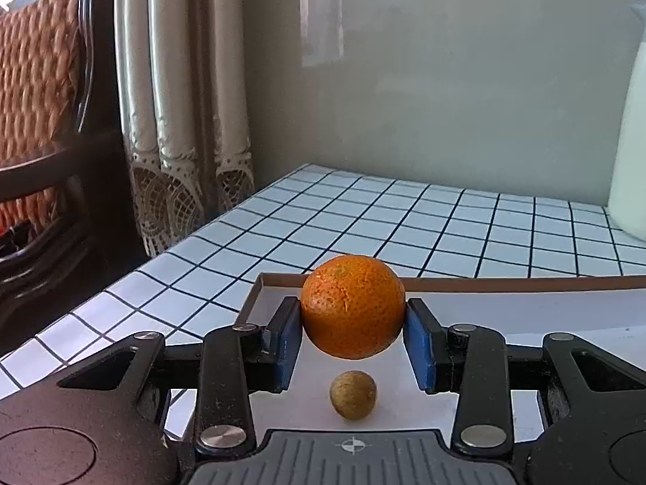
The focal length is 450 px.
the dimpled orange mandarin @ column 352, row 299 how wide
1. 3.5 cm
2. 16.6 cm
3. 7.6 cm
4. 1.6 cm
1.
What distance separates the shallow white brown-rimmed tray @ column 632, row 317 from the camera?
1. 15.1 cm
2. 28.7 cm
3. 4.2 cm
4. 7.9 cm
2.
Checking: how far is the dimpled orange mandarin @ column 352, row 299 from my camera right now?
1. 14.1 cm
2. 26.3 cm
1.
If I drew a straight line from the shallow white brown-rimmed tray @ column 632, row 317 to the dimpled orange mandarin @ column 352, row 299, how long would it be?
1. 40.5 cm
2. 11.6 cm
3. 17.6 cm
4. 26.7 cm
4.
